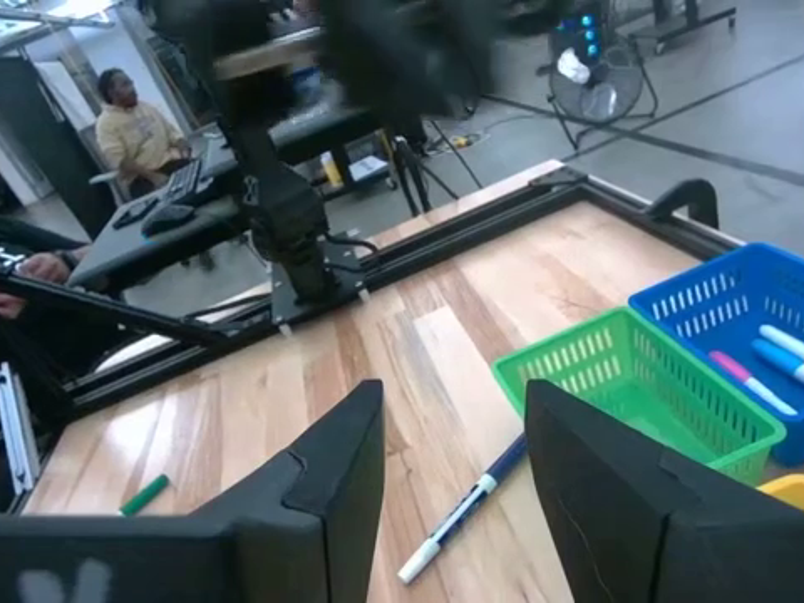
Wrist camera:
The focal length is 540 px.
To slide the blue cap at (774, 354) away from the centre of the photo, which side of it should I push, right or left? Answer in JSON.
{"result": "left"}
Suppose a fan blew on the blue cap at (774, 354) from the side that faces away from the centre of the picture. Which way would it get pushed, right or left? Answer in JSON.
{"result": "left"}
